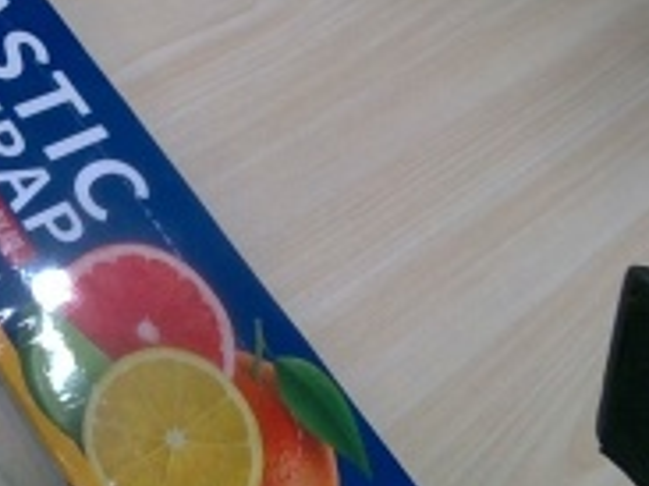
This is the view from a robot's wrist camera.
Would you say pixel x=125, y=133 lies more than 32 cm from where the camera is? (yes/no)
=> no
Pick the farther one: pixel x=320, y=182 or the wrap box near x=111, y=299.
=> pixel x=320, y=182
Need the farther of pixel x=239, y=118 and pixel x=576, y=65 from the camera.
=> pixel x=576, y=65
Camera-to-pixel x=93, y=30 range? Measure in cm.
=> around 21.7 cm
